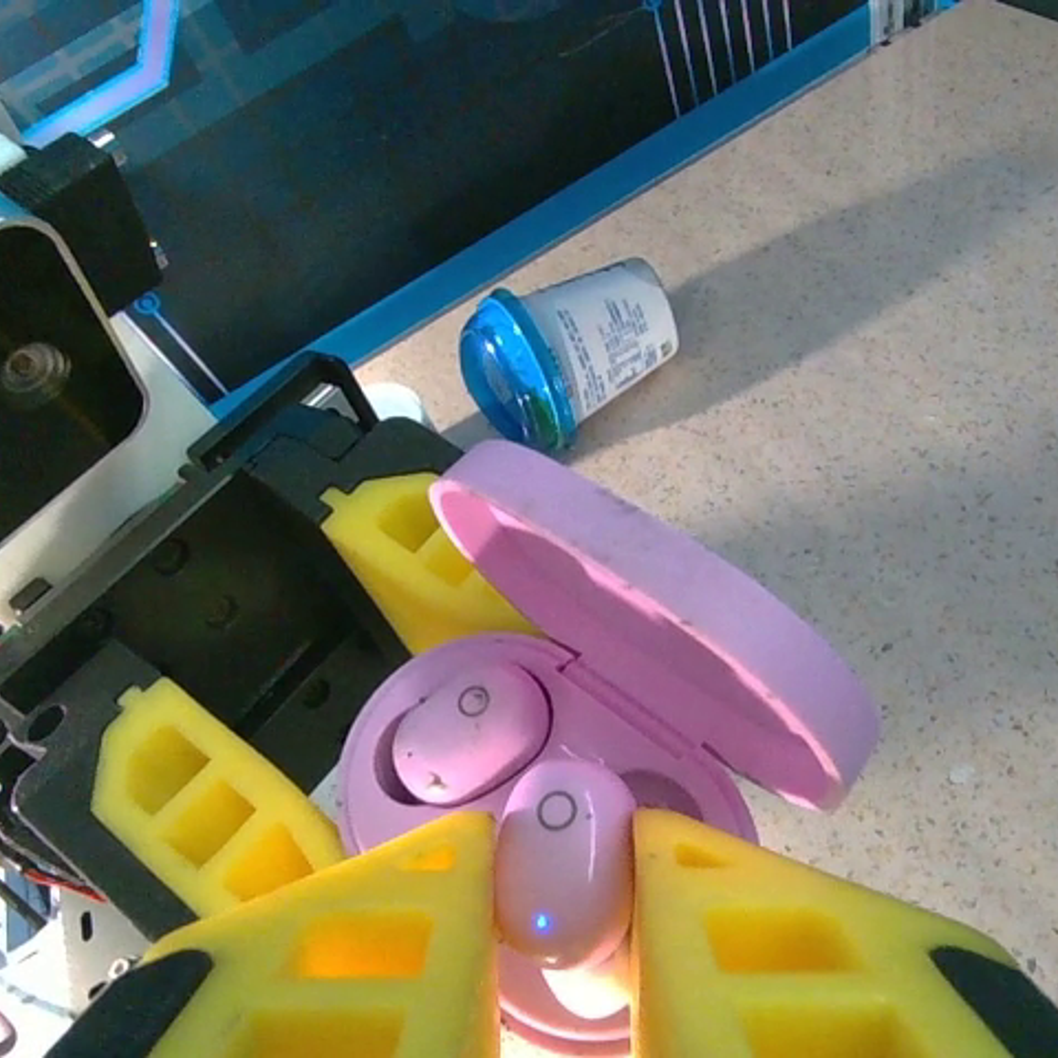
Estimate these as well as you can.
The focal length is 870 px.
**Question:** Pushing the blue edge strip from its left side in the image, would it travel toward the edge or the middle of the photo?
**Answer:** the edge

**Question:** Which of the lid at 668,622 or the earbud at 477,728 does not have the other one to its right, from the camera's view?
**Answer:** the lid

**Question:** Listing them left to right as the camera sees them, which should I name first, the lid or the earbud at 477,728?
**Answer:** the earbud

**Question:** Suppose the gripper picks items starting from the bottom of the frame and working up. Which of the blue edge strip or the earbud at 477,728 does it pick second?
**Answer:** the blue edge strip

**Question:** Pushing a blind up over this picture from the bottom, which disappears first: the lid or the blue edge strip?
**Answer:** the lid

